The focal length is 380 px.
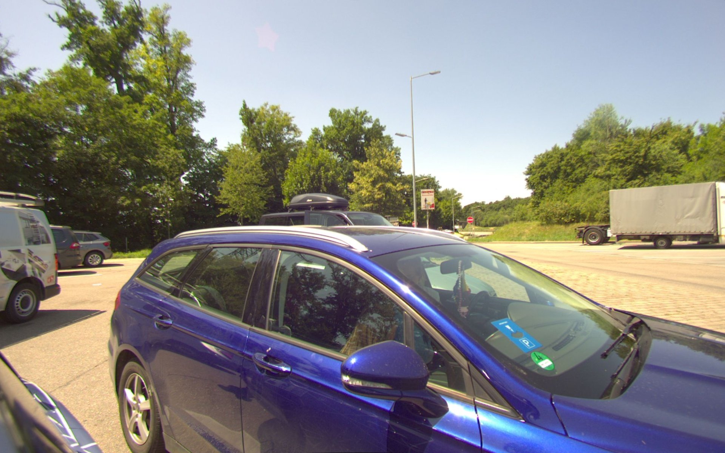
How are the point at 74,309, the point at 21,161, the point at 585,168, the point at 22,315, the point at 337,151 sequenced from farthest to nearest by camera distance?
the point at 337,151 → the point at 585,168 → the point at 21,161 → the point at 74,309 → the point at 22,315

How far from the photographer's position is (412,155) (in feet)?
89.0

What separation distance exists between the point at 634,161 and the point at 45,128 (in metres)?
48.1

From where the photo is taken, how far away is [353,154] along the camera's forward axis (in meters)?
71.1

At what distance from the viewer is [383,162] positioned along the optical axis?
24.2 meters

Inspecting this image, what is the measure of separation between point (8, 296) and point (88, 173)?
2433 cm

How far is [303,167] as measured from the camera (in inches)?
1394

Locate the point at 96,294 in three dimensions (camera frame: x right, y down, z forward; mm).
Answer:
(-6218, 1608, 9012)

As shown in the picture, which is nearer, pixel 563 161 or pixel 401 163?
pixel 401 163

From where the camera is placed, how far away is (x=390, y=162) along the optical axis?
24377 mm

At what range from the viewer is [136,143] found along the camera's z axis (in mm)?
26285

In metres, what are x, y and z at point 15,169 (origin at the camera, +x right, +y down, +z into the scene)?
(-19.43, -3.09, 21.44)

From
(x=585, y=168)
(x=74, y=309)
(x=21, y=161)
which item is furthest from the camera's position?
(x=585, y=168)

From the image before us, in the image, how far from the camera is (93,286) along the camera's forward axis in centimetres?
1054

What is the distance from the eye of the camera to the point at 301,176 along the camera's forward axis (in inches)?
1384

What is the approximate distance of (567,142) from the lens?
49.4m

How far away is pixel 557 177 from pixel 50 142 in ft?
164

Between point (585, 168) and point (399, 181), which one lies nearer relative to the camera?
point (399, 181)

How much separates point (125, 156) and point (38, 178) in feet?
20.6

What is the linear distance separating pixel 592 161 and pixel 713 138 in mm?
12753

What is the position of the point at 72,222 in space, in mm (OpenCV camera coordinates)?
(-18970, -174, 25117)

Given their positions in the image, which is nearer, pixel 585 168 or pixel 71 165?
pixel 71 165

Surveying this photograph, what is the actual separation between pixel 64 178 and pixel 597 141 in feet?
167
